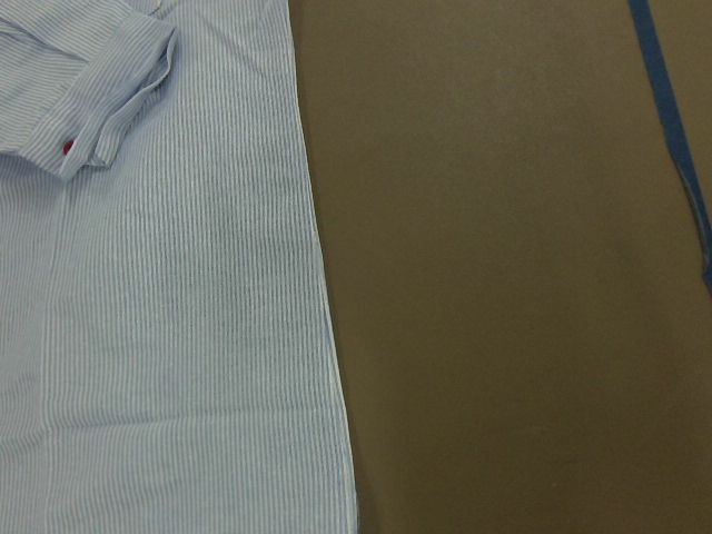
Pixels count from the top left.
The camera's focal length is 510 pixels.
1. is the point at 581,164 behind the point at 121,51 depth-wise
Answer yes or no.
No.
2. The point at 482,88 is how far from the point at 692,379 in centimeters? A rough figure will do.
Close to 18 centimetres.
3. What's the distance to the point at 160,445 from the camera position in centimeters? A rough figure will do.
Somewhere near 26 centimetres.
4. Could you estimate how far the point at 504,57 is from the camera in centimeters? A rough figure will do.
The point at 504,57 sits about 28 centimetres away.
